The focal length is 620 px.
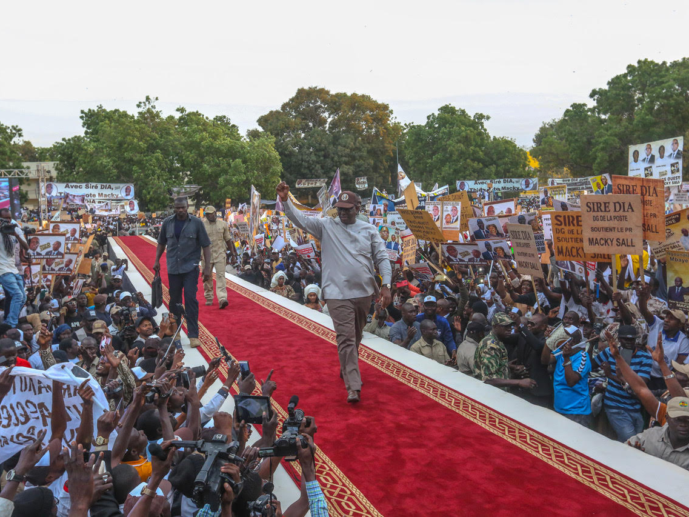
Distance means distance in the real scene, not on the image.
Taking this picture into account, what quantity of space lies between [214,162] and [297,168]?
540 inches

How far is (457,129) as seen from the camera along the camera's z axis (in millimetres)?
52057

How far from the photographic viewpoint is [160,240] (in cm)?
777

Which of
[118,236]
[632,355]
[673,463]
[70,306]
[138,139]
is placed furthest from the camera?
[138,139]

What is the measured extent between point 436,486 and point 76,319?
6600 mm

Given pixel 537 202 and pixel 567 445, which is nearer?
pixel 567 445

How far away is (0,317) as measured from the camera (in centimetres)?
873

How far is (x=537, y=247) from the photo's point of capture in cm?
887

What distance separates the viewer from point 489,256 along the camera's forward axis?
9.68 m

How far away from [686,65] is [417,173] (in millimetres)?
23467

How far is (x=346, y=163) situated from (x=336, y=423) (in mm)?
53468

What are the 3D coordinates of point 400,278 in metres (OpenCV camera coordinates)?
(1.06, 0.38, 11.71)

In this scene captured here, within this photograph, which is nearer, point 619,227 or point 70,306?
point 619,227

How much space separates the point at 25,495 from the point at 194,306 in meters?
4.83

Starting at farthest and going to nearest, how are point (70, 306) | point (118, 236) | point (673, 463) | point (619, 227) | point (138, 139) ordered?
1. point (138, 139)
2. point (118, 236)
3. point (70, 306)
4. point (619, 227)
5. point (673, 463)

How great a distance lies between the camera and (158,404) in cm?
380

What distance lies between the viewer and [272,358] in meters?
7.18

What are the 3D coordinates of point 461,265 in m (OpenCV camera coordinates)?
(2.00, 0.12, 10.62)

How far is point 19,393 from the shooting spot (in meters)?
3.99

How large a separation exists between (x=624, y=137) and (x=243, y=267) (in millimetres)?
33377

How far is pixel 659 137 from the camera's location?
129ft

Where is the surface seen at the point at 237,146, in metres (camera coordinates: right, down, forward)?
(-7.63, -7.98, 44.10)

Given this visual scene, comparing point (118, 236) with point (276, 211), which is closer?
point (276, 211)
